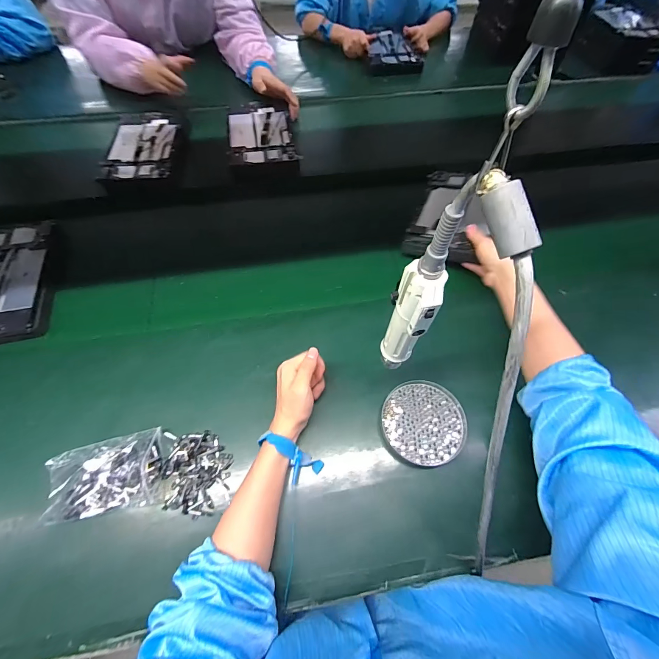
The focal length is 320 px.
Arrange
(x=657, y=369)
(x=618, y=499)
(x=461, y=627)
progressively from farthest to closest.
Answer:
1. (x=657, y=369)
2. (x=461, y=627)
3. (x=618, y=499)

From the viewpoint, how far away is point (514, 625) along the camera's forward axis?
0.857 feet

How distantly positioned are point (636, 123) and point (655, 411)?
1.26 metres

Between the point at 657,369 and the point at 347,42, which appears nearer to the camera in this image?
the point at 657,369

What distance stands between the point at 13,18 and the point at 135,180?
703 millimetres

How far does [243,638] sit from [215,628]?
0.123 ft

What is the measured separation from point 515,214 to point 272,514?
0.39m

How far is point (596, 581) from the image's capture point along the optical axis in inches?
9.32

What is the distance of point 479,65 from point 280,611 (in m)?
1.44

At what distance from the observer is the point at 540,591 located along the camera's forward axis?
0.25 meters

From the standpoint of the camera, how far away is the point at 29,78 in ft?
3.09

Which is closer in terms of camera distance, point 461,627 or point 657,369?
point 461,627

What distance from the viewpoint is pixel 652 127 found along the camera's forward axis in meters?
1.12

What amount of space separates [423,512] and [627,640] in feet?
0.78

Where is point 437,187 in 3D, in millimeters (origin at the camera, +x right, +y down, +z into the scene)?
(222, -292, 666)

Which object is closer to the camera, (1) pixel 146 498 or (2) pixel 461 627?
(2) pixel 461 627

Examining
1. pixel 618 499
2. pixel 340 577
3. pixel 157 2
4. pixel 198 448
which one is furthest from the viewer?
pixel 157 2

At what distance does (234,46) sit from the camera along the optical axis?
0.85m

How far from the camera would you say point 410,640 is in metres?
0.33

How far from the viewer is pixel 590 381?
1.217 feet

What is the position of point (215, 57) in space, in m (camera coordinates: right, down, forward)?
(-0.348, -0.831, 0.989)

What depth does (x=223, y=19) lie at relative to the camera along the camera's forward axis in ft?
2.89

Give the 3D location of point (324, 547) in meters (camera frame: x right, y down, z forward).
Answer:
(-0.006, 0.263, 0.390)
